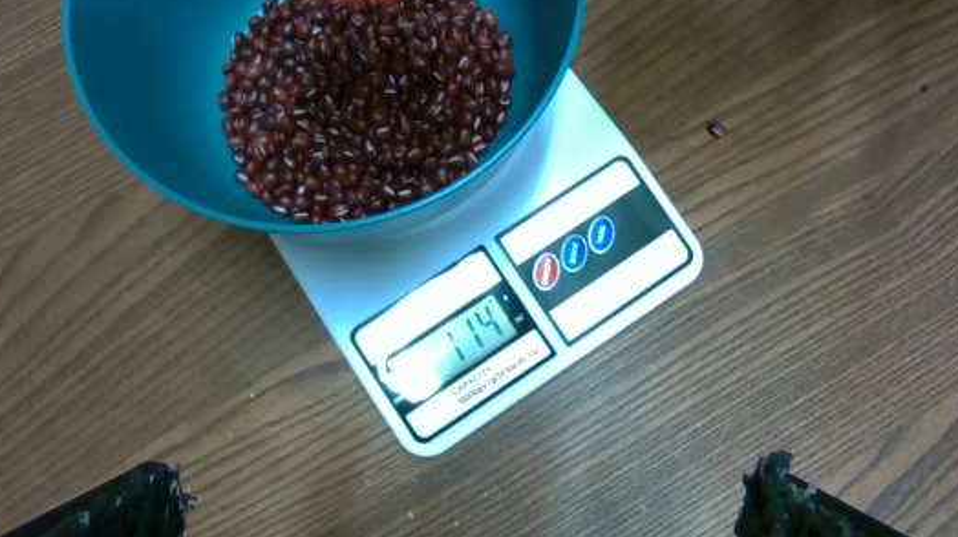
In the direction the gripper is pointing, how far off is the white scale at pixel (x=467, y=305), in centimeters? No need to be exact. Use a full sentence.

Counting only the direction the gripper points, the white scale at pixel (x=467, y=305) is ahead of the jaw tips by 15 centimeters.

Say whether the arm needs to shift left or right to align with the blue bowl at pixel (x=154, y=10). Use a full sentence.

The blue bowl at pixel (x=154, y=10) is positioned to the gripper's left.

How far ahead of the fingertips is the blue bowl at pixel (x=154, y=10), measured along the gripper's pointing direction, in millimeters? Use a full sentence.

The blue bowl at pixel (x=154, y=10) lies ahead of the gripper tips, along the gripper axis, by 169 millimeters.

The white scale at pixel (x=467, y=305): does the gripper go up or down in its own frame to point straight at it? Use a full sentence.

To aim directly at the white scale at pixel (x=467, y=305), the end effector must shift, in its own frame, down.

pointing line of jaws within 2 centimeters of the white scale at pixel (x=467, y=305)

no

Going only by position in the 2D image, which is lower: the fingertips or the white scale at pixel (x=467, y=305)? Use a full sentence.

The fingertips are lower in the 2D image.

